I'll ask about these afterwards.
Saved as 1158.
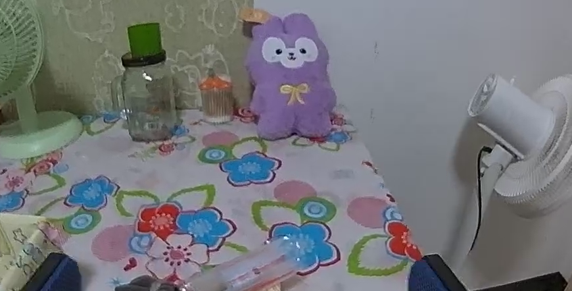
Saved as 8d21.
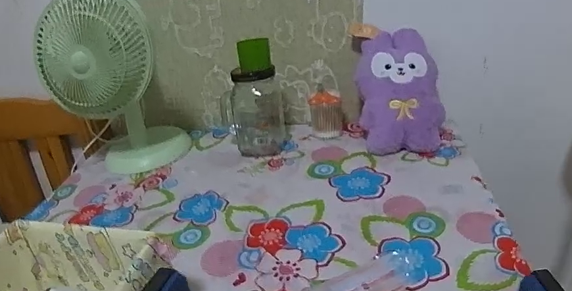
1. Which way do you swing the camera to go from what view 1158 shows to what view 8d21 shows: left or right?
left
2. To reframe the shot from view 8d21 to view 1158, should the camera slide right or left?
right
